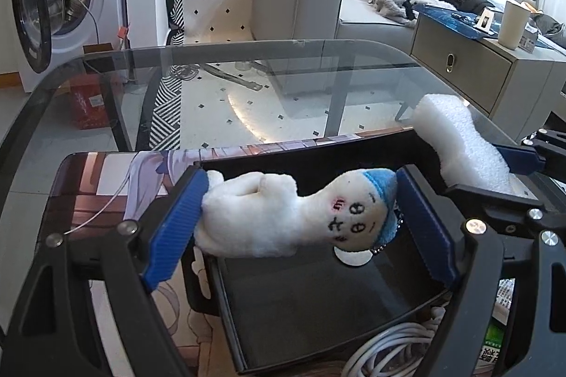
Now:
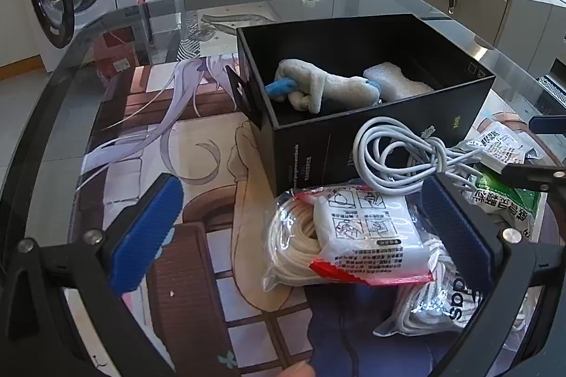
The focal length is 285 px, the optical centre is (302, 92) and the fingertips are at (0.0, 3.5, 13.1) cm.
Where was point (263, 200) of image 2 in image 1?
[229, 370]
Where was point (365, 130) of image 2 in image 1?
[363, 353]
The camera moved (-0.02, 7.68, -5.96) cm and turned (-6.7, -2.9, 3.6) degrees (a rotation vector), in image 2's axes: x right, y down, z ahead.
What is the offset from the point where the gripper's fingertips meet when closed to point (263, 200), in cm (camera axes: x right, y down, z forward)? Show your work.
Match in image 1: (229, 370)
Lens distortion: too large to triangulate
Estimated depth ≈ 18.2 cm
Right of the camera ≈ -2.7 cm
Down from the camera ≈ 7.4 cm
From the fingertips = (right, down, depth) − fingertips = (-2.7, 7.4, 18.2) − (0.0, 3.5, 13.1) = (-2.7, 3.9, 5.1) cm
Between the fingers? no
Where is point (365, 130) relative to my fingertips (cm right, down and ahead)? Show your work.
Match in image 1: (363, 353)
Lens distortion: too large to triangulate
Estimated depth ≈ 14.7 cm
Right of the camera = (x − centre x) × depth ÷ focal length = (365 − 302) × 14.7 ÷ 285 = 3.2 cm
Down from the camera = (y − centre y) × depth ÷ focal length = (130 − 92) × 14.7 ÷ 285 = 2.0 cm
From the fingertips = (right, down, depth) − fingertips = (3.2, 2.0, 14.7) − (0.0, 3.5, 13.1) = (3.2, -1.5, 1.6) cm
Between the fingers? no
